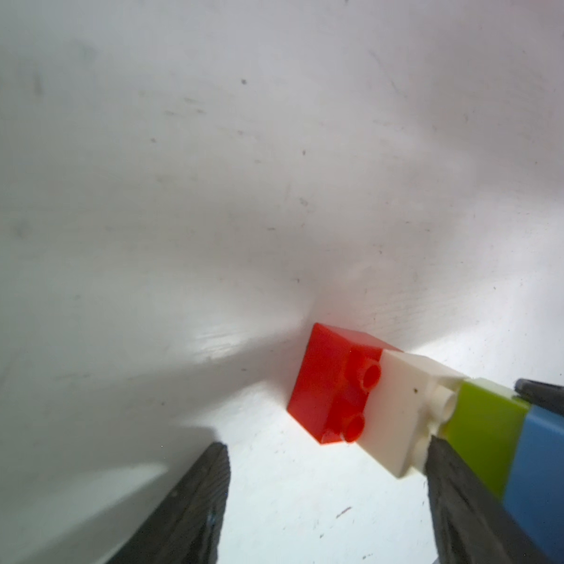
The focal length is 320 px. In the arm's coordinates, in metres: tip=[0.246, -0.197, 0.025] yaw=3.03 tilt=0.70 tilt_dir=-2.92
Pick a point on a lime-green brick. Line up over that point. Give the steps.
Lime-green brick: at (482, 431)
Going straight down, the gripper lands at: (315, 442)
Error right in the image: about 0.036 m
Error up in the image: about 0.007 m
Image right, in the arm's axes = (cos(yaw), sin(yaw)) = (cos(3.03), sin(3.03)) = (-0.994, 0.111)
Image up, in the arm's axes = (-sin(yaw), cos(yaw)) = (-0.111, -0.994)
Move = error right * image right + error up * image up = 0.036 * (-0.994, 0.111) + 0.007 * (-0.111, -0.994) = (-0.037, -0.003) m
Goal = tip + move = (0.246, -0.197) + (-0.037, -0.003) = (0.209, -0.200) m
Length of the move = sqrt((-0.037)^2 + (-0.003)^2) = 0.037 m
Lined up before moving (within 0.02 m)? 0.037 >= 0.02, so no
